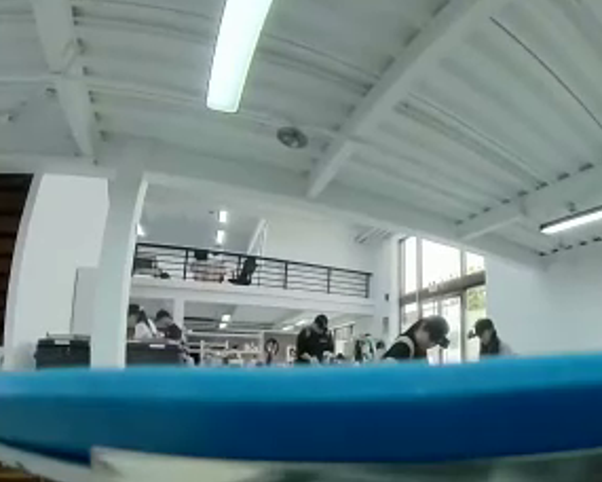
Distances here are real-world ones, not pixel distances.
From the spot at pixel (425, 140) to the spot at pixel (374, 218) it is 105 cm.
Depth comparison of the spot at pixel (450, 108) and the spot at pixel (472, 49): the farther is the spot at pixel (450, 108).
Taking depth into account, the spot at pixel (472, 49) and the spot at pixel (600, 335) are 411 cm apart.
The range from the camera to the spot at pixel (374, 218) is 331 cm.
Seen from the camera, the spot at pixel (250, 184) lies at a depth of 303 cm.
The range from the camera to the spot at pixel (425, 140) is 245 cm.
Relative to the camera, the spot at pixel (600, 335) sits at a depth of 299 cm.
